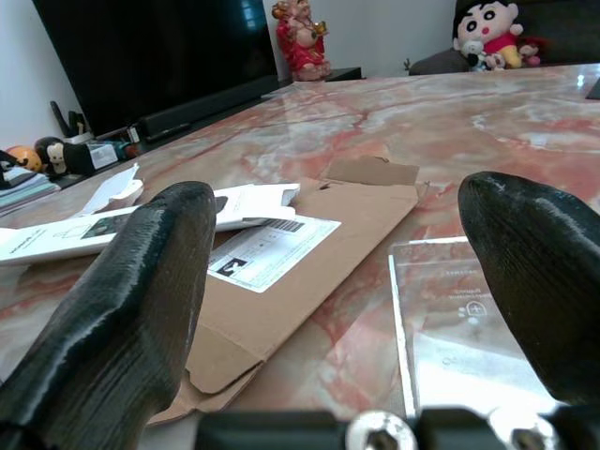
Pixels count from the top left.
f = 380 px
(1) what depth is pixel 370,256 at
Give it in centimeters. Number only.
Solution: 29.5
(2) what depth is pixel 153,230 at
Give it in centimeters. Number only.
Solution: 6.7
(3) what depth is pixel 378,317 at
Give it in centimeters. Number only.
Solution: 24.3
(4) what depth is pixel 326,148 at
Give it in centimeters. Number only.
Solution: 53.5
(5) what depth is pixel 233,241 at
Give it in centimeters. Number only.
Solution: 33.5
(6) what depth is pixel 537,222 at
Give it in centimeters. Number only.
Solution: 6.9
